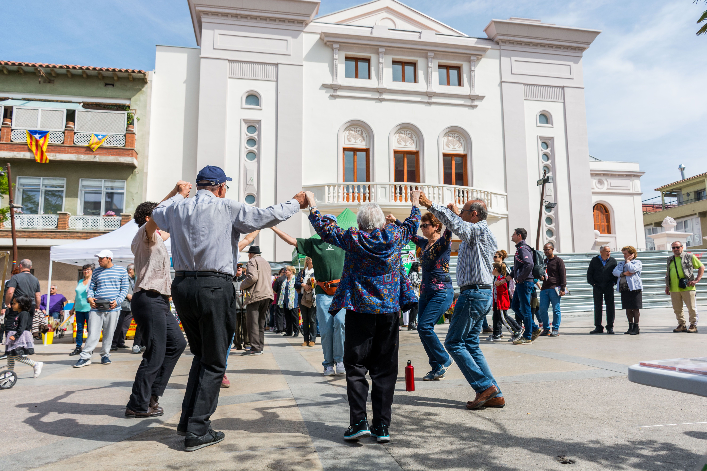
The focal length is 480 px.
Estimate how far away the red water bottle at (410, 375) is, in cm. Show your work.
Edges: (409, 360), (410, 391)
True span ≈ 31.1 cm
Span in pixels = √((410 − 409)² + (391 − 360)²) = 31 px
Depth = focal length × true span / span in pixels = 480 × 31.1 / 31 = 481.5 cm
